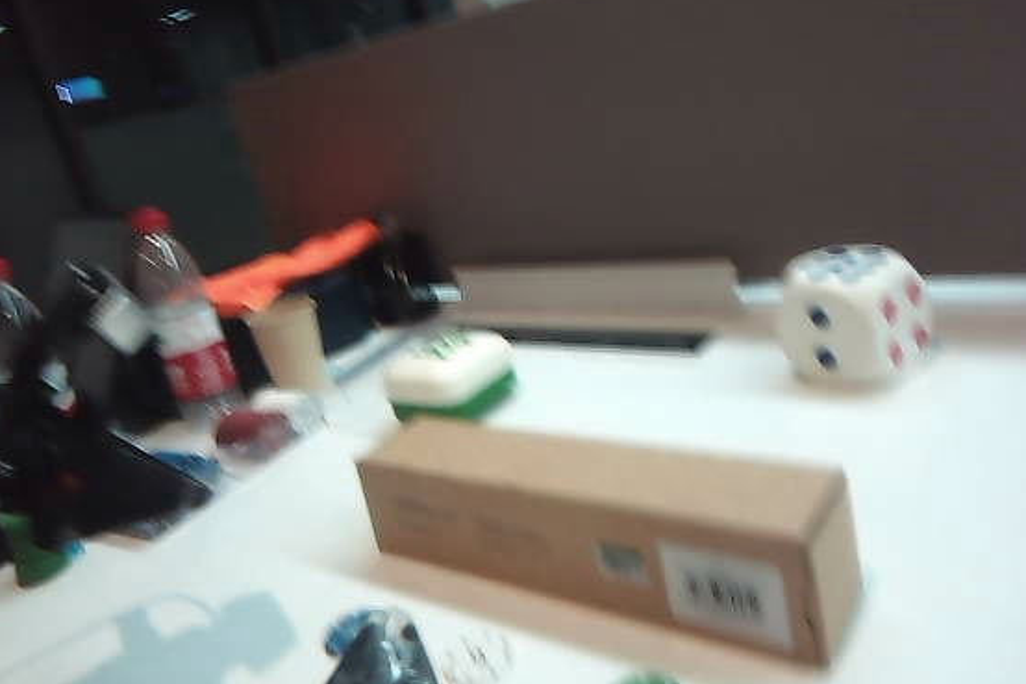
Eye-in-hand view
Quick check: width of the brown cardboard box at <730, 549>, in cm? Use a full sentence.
A gripper closing on the brown cardboard box at <730, 549> needs an opening of about 8.5cm.
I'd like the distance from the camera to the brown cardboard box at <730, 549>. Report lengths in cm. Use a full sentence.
Relative to the camera, the brown cardboard box at <730, 549> sits at a depth of 38.7cm.
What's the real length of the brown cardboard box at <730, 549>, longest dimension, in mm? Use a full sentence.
The object referred to as the brown cardboard box at <730, 549> is roughly 292mm long.
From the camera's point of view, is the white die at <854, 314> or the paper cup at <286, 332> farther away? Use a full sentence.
Looking at the paper cup at <286, 332> and the white die at <854, 314>, the one further back is the paper cup.
